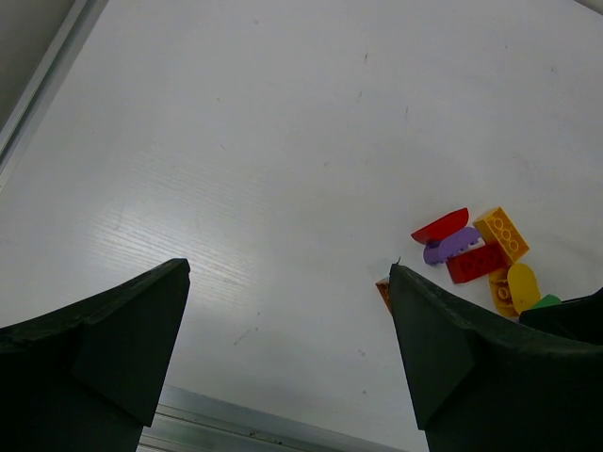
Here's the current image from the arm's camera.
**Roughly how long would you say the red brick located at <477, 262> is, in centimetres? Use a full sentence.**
In the real world, the longest dimension of the red brick located at <477, 262> is about 7.2 cm.

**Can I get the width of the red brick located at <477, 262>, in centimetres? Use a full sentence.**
The breadth of the red brick located at <477, 262> is about 3.2 cm.

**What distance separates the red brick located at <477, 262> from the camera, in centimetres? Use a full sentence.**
From the lens, the red brick located at <477, 262> is about 42.4 cm away.

